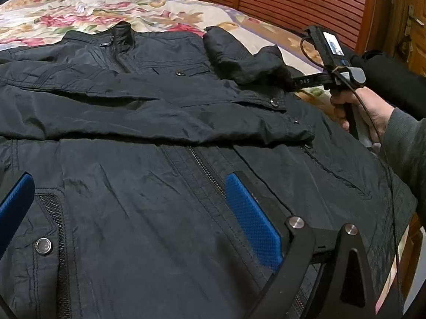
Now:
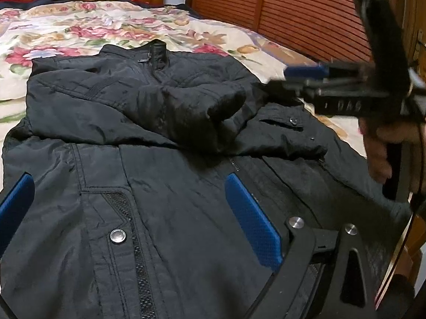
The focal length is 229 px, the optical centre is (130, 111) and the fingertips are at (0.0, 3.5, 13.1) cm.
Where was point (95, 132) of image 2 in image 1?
[36, 127]
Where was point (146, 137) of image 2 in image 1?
[88, 129]
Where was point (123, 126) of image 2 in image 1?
[66, 117]
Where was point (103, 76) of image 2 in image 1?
[57, 64]
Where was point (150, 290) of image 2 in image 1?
[69, 311]
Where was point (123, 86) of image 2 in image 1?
[75, 73]
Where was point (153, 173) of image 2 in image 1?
[92, 171]
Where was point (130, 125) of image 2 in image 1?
[72, 116]
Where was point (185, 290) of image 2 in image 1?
[108, 313]
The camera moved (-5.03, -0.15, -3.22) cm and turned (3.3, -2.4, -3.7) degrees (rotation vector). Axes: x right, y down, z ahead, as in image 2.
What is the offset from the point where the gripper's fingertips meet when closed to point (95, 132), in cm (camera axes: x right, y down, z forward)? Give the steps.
Match in image 1: (36, 127)
Lens distortion: too large to triangulate
Estimated depth ≈ 25.9 cm
Right of the camera = (x − centre x) × depth ÷ focal length = (95 − 130) × 25.9 ÷ 229 = -4.0 cm
Down from the camera = (y − centre y) × depth ÷ focal length = (132 − 111) × 25.9 ÷ 229 = 2.4 cm
From the fingertips = (right, down, depth) − fingertips = (-4.0, 2.4, 25.9) − (0.0, 3.5, 13.1) = (-4.0, -1.1, 12.8) cm
Between the fingers? no
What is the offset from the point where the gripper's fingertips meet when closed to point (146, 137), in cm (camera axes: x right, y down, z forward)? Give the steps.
Match in image 1: (88, 129)
Lens distortion: small
With the camera's turn undone = (88, 129) rotated by (-3.3, 2.4, 3.7) degrees = (96, 140)
Shift in x = 96 − 146 = -50 px
Pixels from centre = 96 − 130 = -34 px
Depth = (focal length × move right − pixels from centre × move ahead) ÷ shift = (229 × (-5.03) − (-34) × (-3.22)) ÷ (-50) = (-1151.87 − 109.48) ÷ (-50) = -1261.35 ÷ (-50) = 25.2 cm
Right of the camera = (x − centre x) × depth ÷ focal length = (146 − 130) × 25.2 ÷ 229 = 1.8 cm
Down from the camera = (y − centre y) × depth ÷ focal length = (137 − 111) × 25.2 ÷ 229 = 2.9 cm
From the fingertips = (right, down, depth) − fingertips = (1.8, 2.9, 25.2) − (0.0, 3.5, 13.1) = (1.8, -0.6, 12.1) cm
Between the fingers? no
